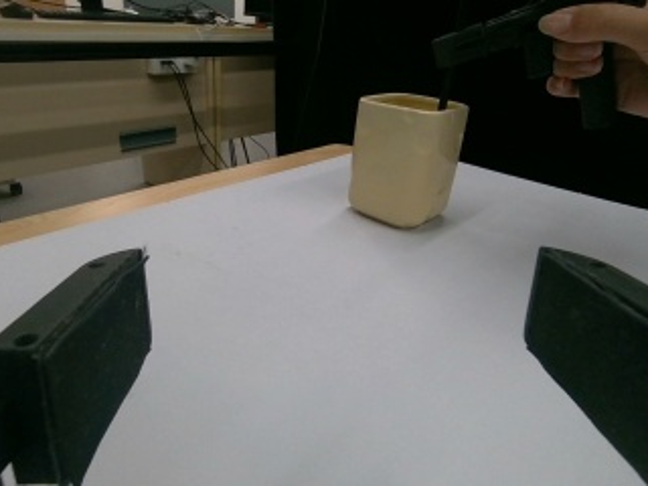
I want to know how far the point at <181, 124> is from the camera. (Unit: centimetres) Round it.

I'd estimate 154 centimetres.

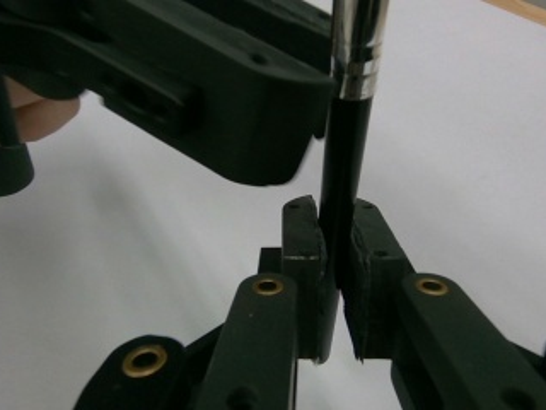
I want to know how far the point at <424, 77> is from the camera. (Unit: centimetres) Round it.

I'd estimate 28 centimetres.

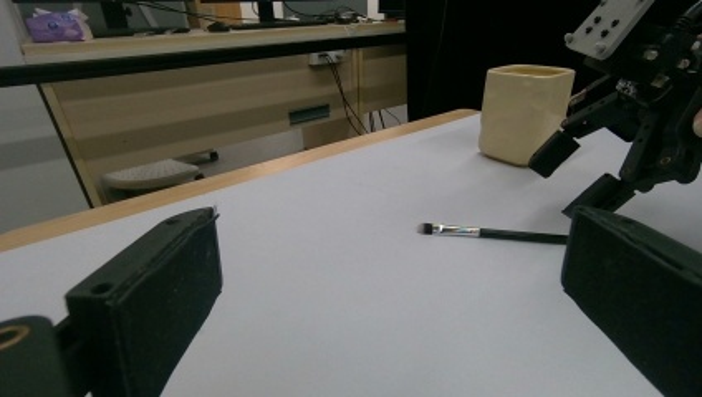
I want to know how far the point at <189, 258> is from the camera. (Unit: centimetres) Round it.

I'd estimate 8 centimetres.

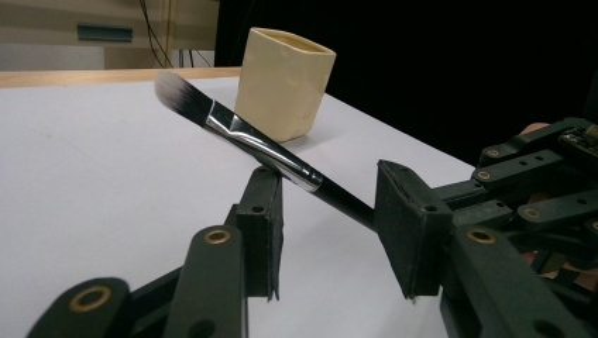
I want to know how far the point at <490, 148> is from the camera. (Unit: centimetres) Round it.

I'd estimate 16 centimetres.

